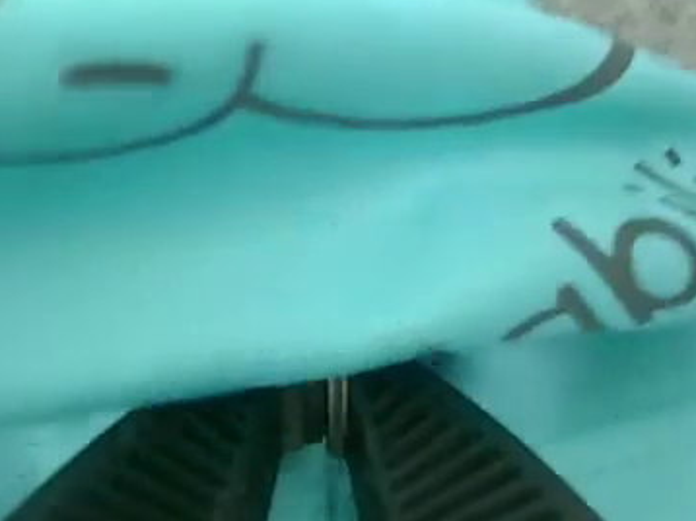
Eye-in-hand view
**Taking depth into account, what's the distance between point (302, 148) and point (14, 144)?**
30 millimetres

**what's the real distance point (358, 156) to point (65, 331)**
38 millimetres

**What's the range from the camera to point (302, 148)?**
101 millimetres

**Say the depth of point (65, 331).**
97 millimetres

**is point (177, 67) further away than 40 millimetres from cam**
yes

